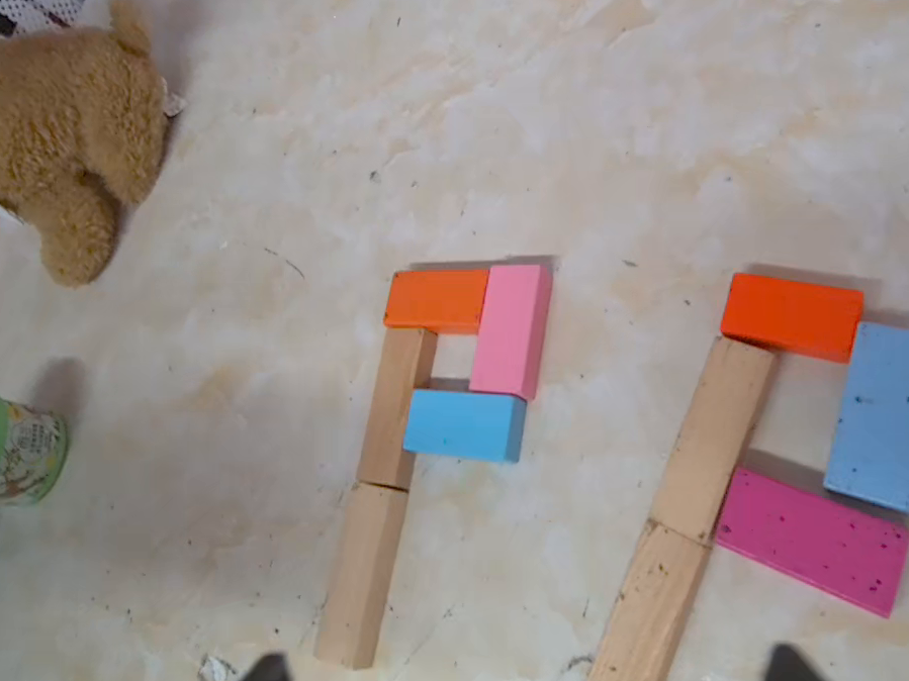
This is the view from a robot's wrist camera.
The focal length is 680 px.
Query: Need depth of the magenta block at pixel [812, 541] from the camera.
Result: 24.3 cm
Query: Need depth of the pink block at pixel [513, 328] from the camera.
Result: 32.6 cm
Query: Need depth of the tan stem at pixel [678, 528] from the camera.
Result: 26.5 cm
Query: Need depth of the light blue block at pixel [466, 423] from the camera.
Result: 32.0 cm
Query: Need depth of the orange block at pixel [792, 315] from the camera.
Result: 27.3 cm
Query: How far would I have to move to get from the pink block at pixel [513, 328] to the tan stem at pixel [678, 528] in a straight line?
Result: 11.4 cm
